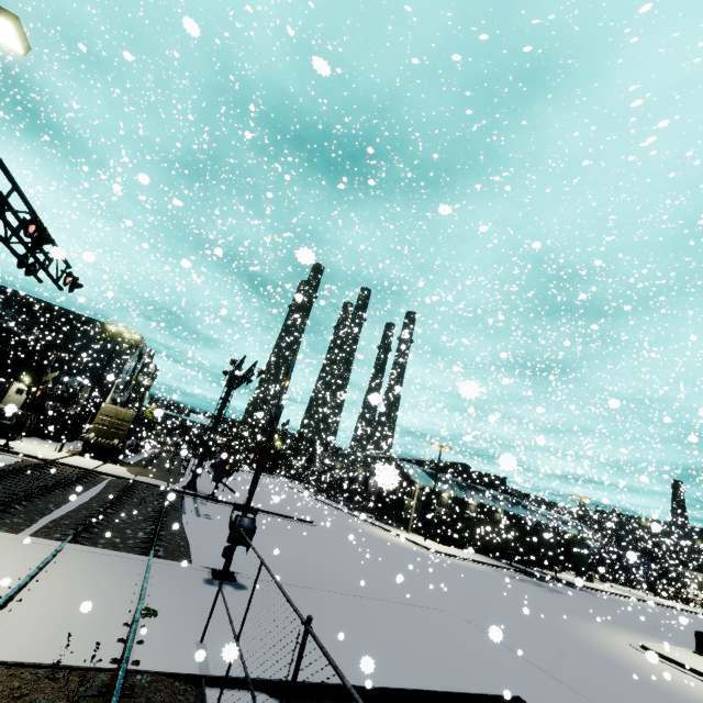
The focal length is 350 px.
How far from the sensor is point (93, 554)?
29.8 feet

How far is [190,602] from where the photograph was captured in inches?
313

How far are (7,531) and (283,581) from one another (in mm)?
7776

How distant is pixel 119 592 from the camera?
24.5 ft

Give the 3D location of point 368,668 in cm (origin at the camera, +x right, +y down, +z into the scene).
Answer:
(14, 255, 283)

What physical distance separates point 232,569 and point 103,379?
5210 centimetres

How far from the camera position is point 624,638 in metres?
18.6

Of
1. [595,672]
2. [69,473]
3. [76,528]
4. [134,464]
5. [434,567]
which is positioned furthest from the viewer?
[134,464]

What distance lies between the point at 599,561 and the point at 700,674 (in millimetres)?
62156

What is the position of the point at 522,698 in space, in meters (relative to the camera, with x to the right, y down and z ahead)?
(3.86, 7.83, 7.94)

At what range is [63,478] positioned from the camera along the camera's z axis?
1786cm

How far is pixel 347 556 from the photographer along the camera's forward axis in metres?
19.3

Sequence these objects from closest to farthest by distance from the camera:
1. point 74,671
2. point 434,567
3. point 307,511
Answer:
point 74,671 → point 434,567 → point 307,511

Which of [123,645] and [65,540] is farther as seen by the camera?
[65,540]

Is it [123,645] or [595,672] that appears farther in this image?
[595,672]

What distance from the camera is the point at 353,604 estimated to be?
35.8 feet

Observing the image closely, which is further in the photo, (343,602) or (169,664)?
(343,602)

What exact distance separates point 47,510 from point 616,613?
36.8m

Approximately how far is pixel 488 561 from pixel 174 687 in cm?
3626

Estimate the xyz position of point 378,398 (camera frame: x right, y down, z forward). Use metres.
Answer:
(0.33, 0.58, 4.35)

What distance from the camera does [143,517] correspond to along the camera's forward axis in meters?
14.7

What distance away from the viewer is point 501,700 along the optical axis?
7.79 m

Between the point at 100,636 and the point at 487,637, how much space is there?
11238mm
